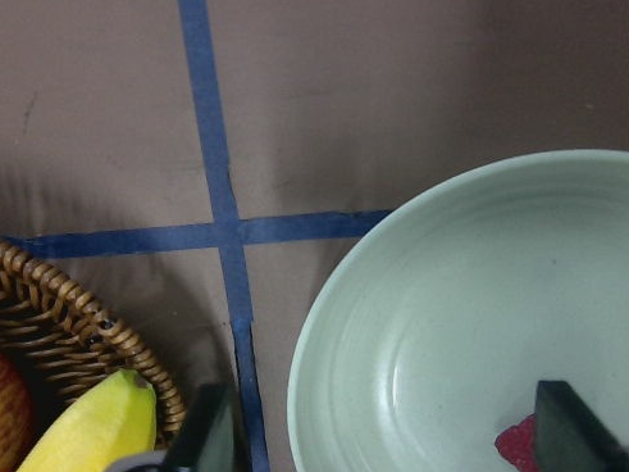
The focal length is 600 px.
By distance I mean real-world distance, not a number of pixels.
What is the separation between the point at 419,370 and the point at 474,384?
2.2cm

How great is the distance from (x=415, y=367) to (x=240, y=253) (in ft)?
0.27

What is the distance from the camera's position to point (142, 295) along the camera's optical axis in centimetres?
24.1

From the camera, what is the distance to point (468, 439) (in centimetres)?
23.7

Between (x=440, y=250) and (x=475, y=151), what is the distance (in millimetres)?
37

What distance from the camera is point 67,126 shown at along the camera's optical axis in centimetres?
22.6

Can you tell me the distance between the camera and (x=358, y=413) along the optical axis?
0.23m

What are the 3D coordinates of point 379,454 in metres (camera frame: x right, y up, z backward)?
(0.027, -0.089, -0.240)

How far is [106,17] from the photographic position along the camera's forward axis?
8.41 inches

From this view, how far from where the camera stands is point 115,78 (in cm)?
21.9

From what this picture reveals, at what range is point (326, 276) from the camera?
230 mm

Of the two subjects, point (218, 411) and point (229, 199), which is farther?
point (229, 199)

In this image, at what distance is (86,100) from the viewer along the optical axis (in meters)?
0.22

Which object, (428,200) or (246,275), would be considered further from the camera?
(246,275)

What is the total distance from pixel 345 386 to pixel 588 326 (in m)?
0.10

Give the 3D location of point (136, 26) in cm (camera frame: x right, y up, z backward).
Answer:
(-6.2, 7.3, -21.3)

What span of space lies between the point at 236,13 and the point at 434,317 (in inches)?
5.11

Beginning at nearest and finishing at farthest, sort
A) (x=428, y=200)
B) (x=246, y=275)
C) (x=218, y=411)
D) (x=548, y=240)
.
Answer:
(x=218, y=411), (x=428, y=200), (x=548, y=240), (x=246, y=275)

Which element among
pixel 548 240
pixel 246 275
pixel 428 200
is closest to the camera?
pixel 428 200

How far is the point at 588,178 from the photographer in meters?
0.19

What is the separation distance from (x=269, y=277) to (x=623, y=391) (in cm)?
14.3

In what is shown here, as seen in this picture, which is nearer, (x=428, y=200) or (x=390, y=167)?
(x=428, y=200)

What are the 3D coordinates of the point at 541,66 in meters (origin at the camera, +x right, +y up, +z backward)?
(0.076, 0.057, -0.201)
